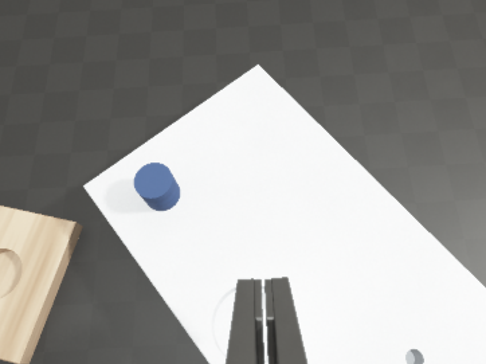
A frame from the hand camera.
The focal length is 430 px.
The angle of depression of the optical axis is 68°.
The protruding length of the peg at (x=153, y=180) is 16 millimetres.
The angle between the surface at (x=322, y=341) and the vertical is 90°.
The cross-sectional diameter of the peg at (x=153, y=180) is 15 millimetres.
